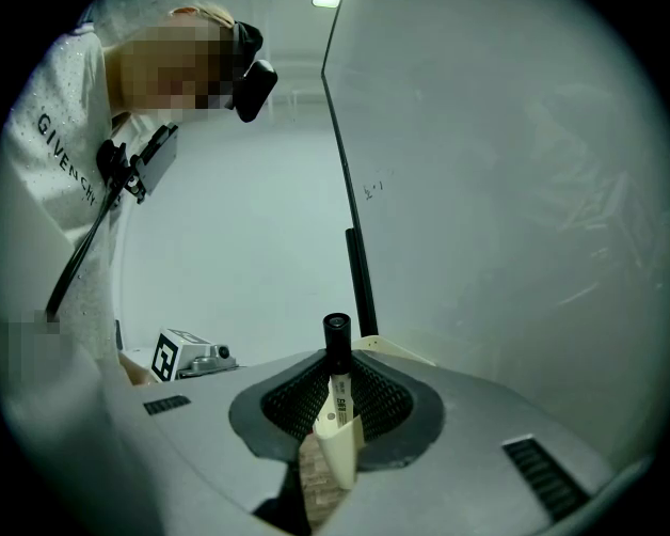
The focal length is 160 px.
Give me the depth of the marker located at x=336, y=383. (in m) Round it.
0.10

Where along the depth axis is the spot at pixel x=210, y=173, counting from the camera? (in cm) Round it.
125

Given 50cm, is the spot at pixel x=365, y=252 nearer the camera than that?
Yes

